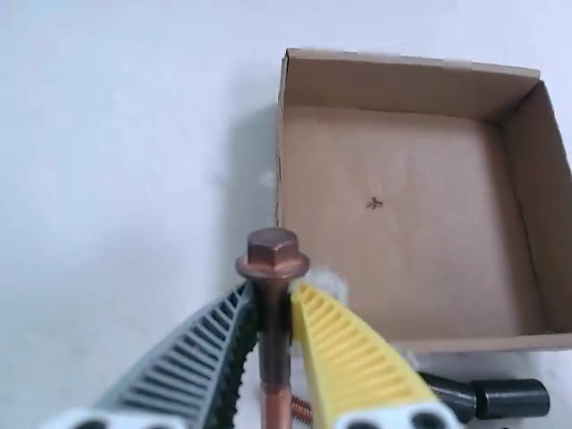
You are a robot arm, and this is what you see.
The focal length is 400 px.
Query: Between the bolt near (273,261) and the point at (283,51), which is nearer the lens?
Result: The bolt near (273,261).
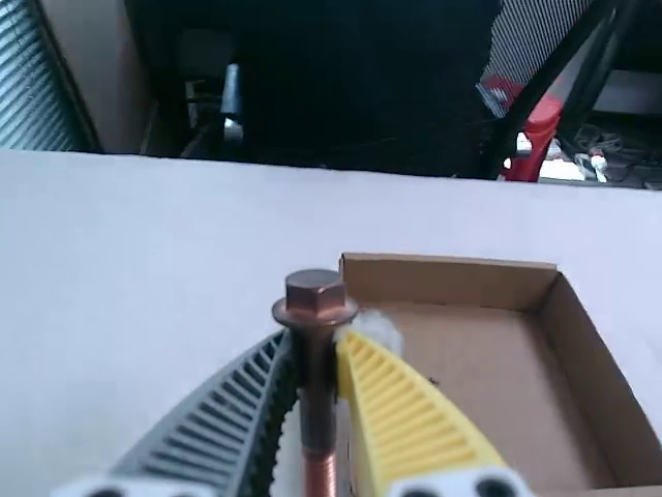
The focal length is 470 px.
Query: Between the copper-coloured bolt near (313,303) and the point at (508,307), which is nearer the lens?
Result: The copper-coloured bolt near (313,303).
